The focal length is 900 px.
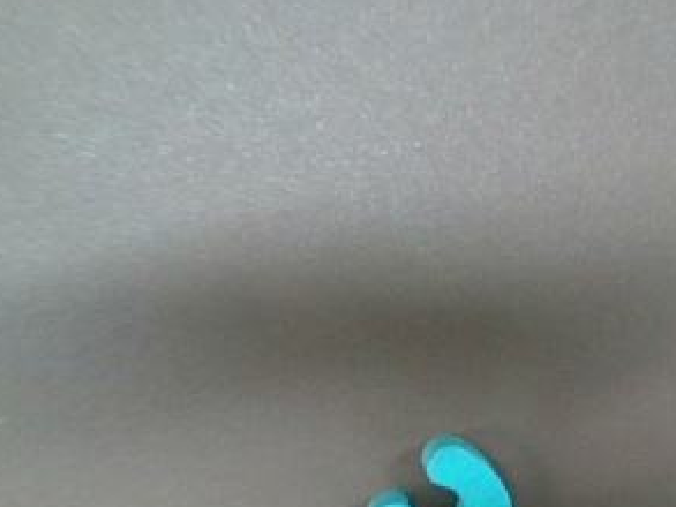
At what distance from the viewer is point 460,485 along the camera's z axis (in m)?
0.155

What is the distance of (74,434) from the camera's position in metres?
0.162

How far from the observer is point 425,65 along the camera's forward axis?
158mm

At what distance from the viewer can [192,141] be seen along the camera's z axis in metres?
0.159

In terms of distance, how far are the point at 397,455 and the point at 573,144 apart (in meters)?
0.064

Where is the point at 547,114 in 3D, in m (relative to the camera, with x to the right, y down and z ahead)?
(0.037, -0.025, 0.158)

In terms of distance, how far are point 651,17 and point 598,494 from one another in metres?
0.087

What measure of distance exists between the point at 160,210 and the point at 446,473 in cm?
6.8

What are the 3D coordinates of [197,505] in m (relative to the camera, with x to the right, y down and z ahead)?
(-0.025, 0.046, 0.162)

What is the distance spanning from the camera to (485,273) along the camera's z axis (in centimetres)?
15.9

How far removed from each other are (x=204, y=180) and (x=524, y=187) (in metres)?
0.056

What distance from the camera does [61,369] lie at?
0.161m

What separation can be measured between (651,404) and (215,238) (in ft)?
0.278

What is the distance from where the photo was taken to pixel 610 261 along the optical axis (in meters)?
0.159

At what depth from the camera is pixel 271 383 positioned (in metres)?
0.161

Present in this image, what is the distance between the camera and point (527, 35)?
0.157m

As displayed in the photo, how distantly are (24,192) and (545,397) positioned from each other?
0.322 feet

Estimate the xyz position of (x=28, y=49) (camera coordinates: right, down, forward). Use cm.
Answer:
(-5.1, -3.4, 15.9)
